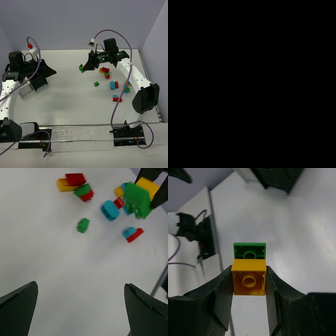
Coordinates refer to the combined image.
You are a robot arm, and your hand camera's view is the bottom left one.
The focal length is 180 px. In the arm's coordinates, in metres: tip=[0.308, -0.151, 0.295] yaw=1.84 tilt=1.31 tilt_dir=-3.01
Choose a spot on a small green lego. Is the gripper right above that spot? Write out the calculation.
Small green lego: at (83, 225)
Going straight down, the gripper lands at: (26, 317)
Error right in the image ~ 0.115 m
Error up in the image ~ 0.254 m
Image right, in the arm's axes = (cos(yaw), sin(yaw)) = (cos(1.84), sin(1.84)) = (-0.266, 0.964)
Image up, in the arm's axes = (-sin(yaw), cos(yaw)) = (-0.964, -0.266)
Move = error right * image right + error up * image up = 0.115 * (-0.266, 0.964) + 0.254 * (-0.964, -0.266) = (-0.275, 0.043) m
New position = tip + move = (0.308, -0.151) + (-0.275, 0.043) = (0.033, -0.108) m
Length of the move = sqrt((-0.275)**2 + 0.043**2) = 0.278 m
Lined up (within 0.02 m)? 0.278 >= 0.02, so no
